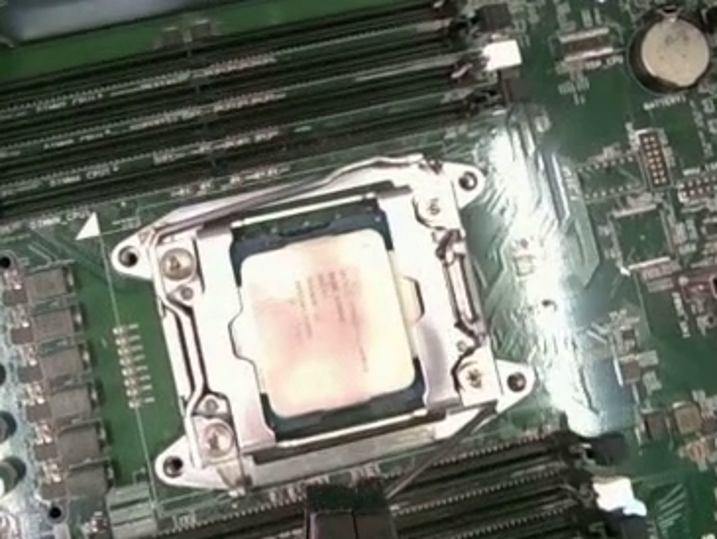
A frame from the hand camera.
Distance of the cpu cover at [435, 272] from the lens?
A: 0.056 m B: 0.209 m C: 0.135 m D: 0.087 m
B
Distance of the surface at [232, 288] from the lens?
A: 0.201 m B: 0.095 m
A
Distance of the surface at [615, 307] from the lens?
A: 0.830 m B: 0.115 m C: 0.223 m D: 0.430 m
C
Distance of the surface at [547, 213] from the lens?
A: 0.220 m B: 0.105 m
A
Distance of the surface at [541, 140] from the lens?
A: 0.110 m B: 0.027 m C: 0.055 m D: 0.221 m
D
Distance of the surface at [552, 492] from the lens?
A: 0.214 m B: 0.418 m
A
